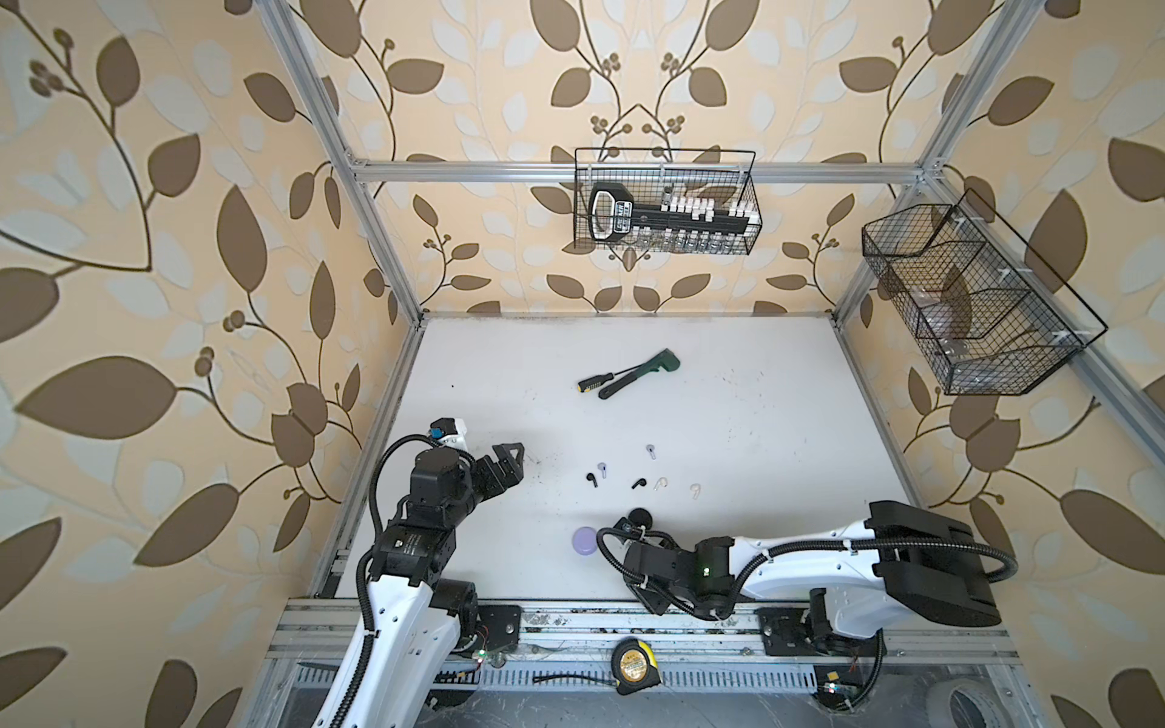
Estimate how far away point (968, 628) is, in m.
0.449
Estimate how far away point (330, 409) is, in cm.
90.2
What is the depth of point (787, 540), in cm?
52.7
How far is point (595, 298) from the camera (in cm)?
122.5
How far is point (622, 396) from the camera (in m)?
1.065
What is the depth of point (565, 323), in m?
1.217
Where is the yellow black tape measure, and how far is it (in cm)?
(634, 663), 69.3 cm
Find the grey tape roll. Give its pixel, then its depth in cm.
(938, 713), 65.3 cm
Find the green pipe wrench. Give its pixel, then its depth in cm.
(667, 360), 110.9 cm
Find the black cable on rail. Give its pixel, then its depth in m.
(551, 676), 0.715 m
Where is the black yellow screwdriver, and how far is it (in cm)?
(584, 386), 105.1 cm
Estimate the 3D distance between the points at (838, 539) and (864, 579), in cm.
4.5
